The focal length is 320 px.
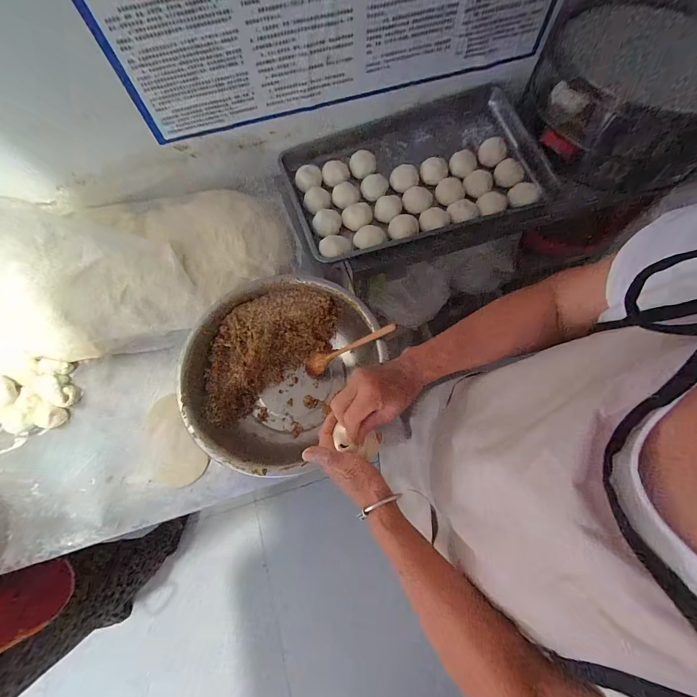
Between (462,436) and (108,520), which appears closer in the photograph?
(462,436)

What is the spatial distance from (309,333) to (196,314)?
0.829 feet

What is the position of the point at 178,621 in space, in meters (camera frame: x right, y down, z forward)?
(-0.625, 1.004, 1.163)

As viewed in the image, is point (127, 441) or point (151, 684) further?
point (151, 684)

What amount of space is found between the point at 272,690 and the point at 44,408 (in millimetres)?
1252

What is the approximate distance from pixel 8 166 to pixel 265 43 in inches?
24.65

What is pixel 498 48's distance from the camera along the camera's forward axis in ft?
2.462

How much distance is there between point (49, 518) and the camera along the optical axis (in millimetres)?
604

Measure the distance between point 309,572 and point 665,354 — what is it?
1.561m

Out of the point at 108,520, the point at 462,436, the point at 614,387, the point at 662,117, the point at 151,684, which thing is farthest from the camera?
the point at 151,684

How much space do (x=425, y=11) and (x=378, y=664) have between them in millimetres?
1995

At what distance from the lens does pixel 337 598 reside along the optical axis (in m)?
1.328

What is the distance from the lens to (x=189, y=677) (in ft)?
3.592

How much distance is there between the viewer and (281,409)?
66.7 centimetres

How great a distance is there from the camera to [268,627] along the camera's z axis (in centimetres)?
122.9

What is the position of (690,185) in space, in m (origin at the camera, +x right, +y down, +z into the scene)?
(0.849, -0.405, 0.782)

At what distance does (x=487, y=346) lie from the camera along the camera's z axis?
0.397 metres

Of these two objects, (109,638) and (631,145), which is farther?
(109,638)

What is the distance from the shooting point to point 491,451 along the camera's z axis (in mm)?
277

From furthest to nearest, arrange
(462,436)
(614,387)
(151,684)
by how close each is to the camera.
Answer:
(151,684)
(462,436)
(614,387)

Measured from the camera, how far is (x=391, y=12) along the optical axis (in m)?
0.639

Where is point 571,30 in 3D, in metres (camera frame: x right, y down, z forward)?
(0.527, -0.752, 0.747)

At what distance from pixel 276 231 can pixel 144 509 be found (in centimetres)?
64.9
